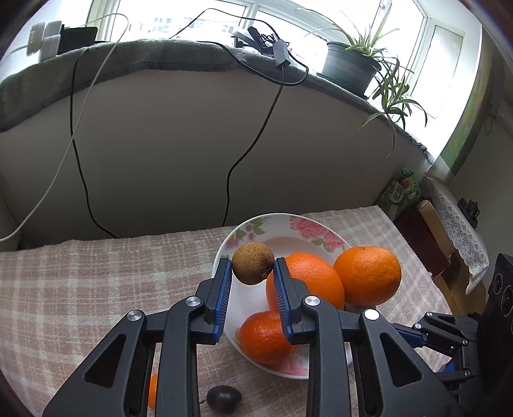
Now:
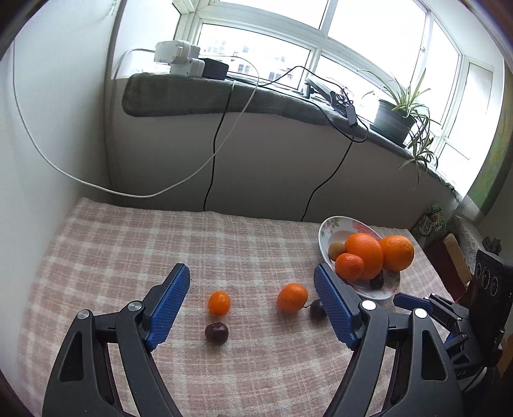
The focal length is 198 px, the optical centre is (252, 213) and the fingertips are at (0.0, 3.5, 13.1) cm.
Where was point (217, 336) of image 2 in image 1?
out of view
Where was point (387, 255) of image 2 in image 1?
[353, 290]
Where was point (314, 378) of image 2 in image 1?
out of view
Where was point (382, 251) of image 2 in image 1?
[342, 285]
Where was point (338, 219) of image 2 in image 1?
[261, 222]
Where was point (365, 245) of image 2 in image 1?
[310, 279]
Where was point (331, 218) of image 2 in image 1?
[249, 222]
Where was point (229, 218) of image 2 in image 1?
[89, 248]
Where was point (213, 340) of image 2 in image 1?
out of view
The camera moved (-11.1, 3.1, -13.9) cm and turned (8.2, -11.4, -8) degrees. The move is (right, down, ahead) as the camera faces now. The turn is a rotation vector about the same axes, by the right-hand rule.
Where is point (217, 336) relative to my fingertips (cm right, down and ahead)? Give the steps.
Same point in image 1: out of view, so can't triangulate
Depth by eye ≈ 16.5 cm
Right of the camera ≈ -3.5 cm
Down from the camera ≈ 12.1 cm
Offset = (right, down, depth) - fingertips = (-3.5, 12.1, 16.5) - (0.0, 3.5, 13.1) = (-3.5, 8.6, 3.4) cm
Would the fingertips close on that exact spot? no
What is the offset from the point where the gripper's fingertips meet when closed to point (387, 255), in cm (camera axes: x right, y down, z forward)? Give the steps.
Same point in image 1: (353, 290)
Lens distortion: large, but it has little effect on this depth
Without the rotation = (353, 290) rotated by (-8.2, 11.4, 8) degrees = (403, 359)
Disparity in y = 359 - 255 = 104 px
Pixels from centre = 359 - 213 = 146 px
Depth = (focal length * move down - pixels from centre * move ahead) / disparity = (198 * 3.1 - 146 * (-13.9)) / 104 = (613.8 - (-2029.4)) / 104 = 2643.2 / 104 = 25.4 cm
Right of the camera ≈ 21.2 cm
Down from the camera ≈ 6.6 cm
Offset = (right, down, depth) - fingertips = (21.2, 6.6, 25.4) - (0.0, 3.5, 13.1) = (21.2, 3.1, 12.3) cm
Would the fingertips close on that exact spot? no
